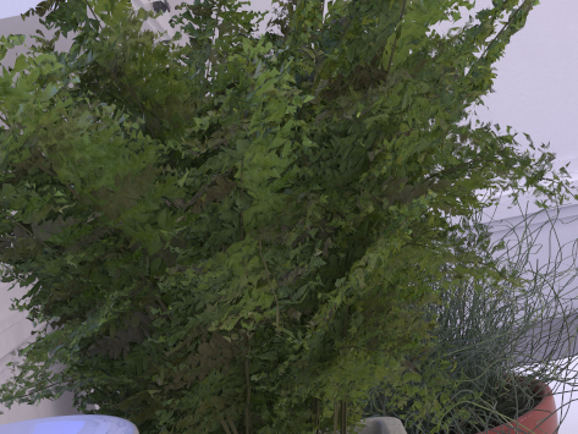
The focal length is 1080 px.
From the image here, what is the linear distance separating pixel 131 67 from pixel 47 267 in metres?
0.13

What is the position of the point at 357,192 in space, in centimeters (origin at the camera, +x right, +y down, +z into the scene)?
(3, -1, 50)

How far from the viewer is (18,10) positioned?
154 centimetres

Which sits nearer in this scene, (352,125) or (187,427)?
(352,125)

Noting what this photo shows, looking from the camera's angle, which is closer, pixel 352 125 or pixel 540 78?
pixel 352 125

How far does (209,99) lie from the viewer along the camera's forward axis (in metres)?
0.54

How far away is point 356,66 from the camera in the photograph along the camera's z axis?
0.46m

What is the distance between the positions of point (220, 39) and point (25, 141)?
21 centimetres

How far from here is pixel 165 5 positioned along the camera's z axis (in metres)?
1.92

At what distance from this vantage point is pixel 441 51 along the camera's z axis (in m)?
0.47

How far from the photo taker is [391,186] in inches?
19.3

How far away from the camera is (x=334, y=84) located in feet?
1.50

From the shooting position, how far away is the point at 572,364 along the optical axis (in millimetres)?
1445

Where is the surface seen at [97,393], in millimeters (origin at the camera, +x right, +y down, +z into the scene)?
(-104, 96, 587)

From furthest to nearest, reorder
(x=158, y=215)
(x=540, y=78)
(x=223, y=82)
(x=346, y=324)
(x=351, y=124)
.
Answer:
(x=540, y=78) → (x=223, y=82) → (x=346, y=324) → (x=158, y=215) → (x=351, y=124)

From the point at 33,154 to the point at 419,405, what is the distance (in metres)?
0.20

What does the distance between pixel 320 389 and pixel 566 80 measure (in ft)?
6.97

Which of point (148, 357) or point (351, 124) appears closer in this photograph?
point (351, 124)

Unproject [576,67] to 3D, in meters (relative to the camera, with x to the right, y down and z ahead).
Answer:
(0.66, -0.34, 2.50)

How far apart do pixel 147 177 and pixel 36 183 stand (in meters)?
0.05

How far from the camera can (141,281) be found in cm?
54

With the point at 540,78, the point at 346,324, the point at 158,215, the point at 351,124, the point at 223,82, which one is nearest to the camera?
the point at 351,124

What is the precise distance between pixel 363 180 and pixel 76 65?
0.54 feet
